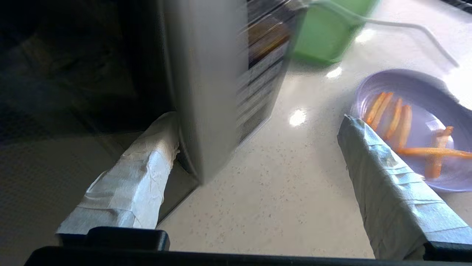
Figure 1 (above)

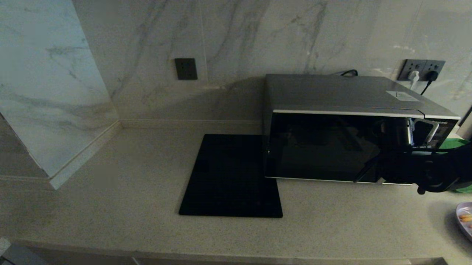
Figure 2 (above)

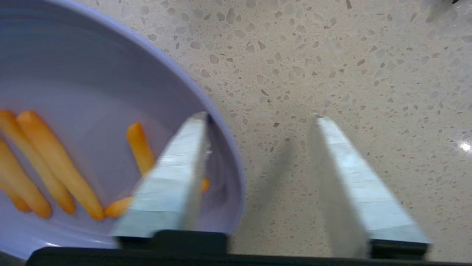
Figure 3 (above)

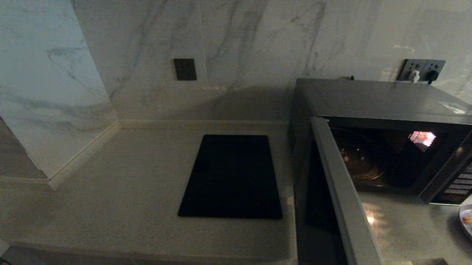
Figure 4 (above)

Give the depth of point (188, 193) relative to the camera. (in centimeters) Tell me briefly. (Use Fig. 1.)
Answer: Somewhere near 24.1 centimetres.
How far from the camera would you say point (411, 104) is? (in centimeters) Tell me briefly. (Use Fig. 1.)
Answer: Somewhere near 36.8 centimetres.
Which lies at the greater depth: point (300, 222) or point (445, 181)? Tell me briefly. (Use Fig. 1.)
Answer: That would be point (445, 181).
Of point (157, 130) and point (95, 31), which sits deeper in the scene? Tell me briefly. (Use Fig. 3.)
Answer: point (157, 130)
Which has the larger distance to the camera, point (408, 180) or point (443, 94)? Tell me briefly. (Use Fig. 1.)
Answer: That's point (443, 94).
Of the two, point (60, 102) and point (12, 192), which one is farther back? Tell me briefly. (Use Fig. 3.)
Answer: Probably point (12, 192).
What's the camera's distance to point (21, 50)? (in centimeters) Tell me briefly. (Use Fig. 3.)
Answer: Looks like 13.4 centimetres.
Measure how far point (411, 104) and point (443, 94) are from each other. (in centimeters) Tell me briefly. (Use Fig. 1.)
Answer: ~5.3 centimetres
